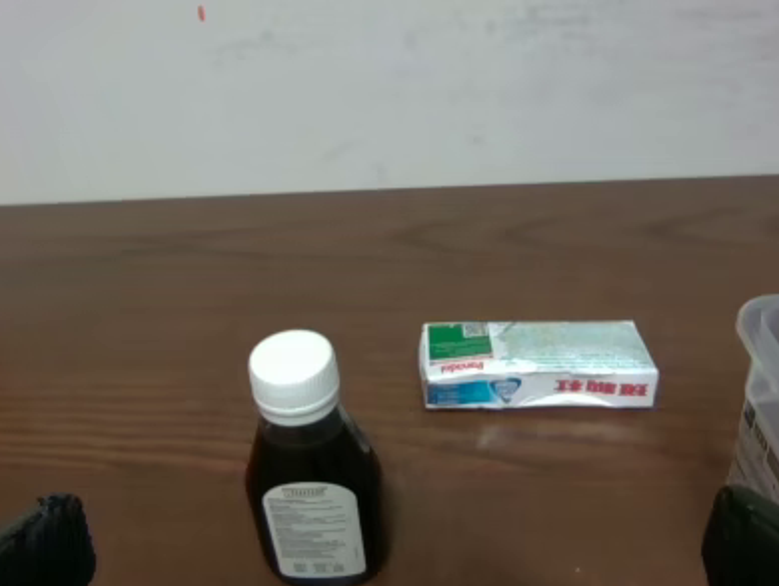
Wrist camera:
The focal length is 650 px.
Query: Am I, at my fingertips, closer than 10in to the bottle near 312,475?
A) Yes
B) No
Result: A) Yes
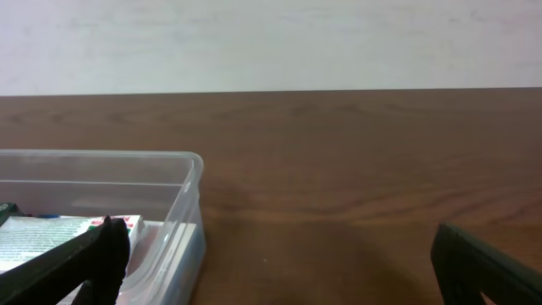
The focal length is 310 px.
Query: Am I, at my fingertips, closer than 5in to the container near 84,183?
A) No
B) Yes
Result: A) No
